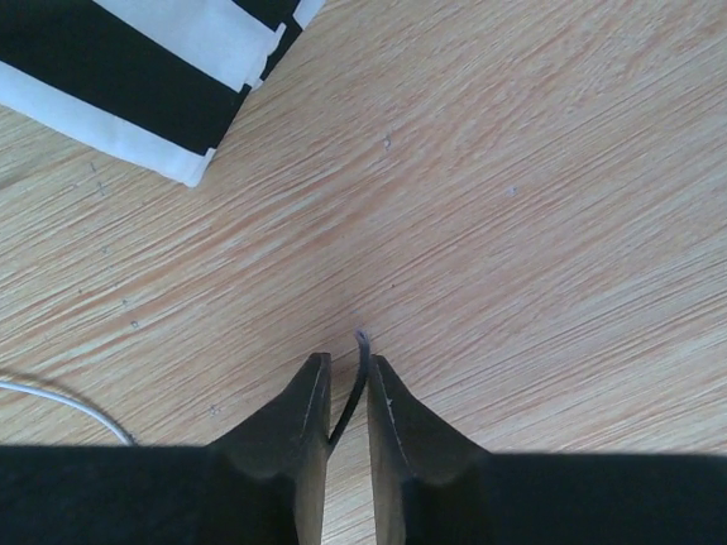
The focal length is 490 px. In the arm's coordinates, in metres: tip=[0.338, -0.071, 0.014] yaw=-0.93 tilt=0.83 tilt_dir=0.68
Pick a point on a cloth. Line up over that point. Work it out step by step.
Cloth: pixel (146, 81)
Going straight down, the gripper lands at: (331, 357)
Offset right in the image: about -0.041 m
Offset up in the image: about 0.072 m
Image right, in the arm's axes = (cos(yaw), sin(yaw)) = (cos(-0.93), sin(-0.93)) = (0.598, -0.802)
Image up, in the arm's axes = (-sin(yaw), cos(yaw)) = (0.802, 0.598)
Move = offset right * image right + offset up * image up = -0.041 * (0.598, -0.802) + 0.072 * (0.802, 0.598) = (0.033, 0.076) m
Target = tip + move = (0.338, -0.071) + (0.033, 0.076) = (0.371, 0.005) m
Length of the move = sqrt(0.033^2 + 0.076^2) = 0.083 m
Already lined up (within 0.02 m)? 0.083 >= 0.02, so no
